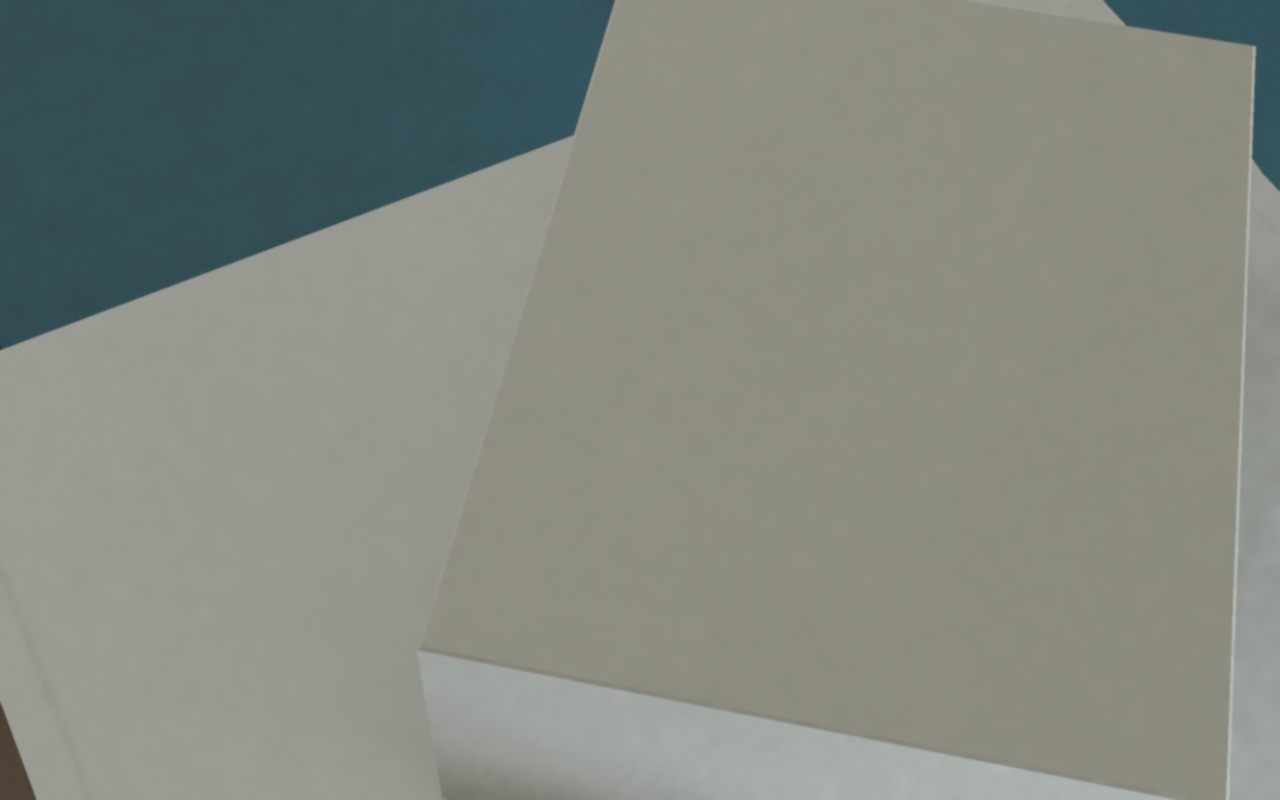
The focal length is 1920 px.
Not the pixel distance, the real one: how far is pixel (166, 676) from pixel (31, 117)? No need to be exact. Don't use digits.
Eighty-four inches.
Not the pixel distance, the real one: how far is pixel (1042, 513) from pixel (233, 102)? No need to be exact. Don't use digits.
Eighty-six inches.
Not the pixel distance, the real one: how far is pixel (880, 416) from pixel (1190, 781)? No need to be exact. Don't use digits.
Four inches.
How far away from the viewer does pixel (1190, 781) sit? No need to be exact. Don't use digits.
Fifteen inches.
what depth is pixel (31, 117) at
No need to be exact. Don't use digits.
Ninety-seven inches.
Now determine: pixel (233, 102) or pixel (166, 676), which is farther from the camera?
Pixel (233, 102).
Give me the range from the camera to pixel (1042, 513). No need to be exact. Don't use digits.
Seventeen inches.
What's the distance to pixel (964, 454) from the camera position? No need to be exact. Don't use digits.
Seventeen inches.
